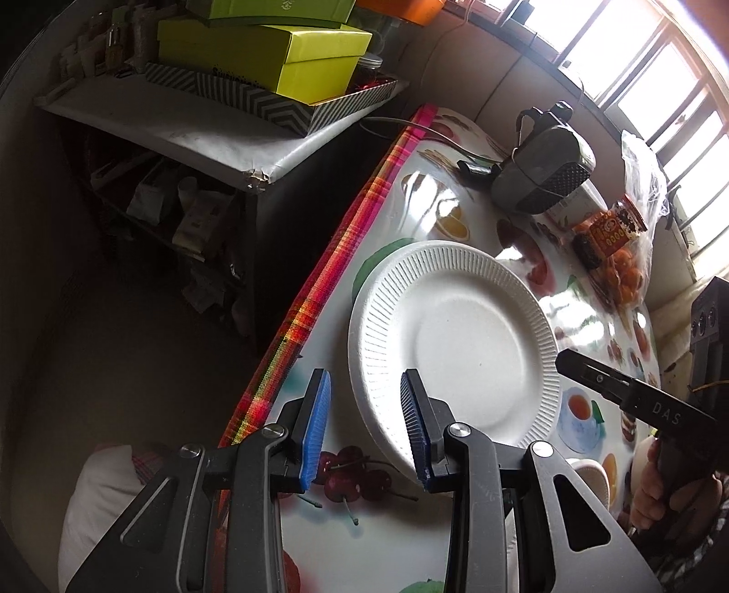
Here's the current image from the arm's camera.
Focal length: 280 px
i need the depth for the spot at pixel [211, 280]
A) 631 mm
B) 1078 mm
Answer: A
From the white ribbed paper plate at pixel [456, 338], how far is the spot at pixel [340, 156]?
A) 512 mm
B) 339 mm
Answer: B
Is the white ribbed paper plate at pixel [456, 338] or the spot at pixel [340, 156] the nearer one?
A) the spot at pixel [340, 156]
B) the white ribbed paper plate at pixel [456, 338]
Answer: B
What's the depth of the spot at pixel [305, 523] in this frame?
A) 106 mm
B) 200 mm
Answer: A
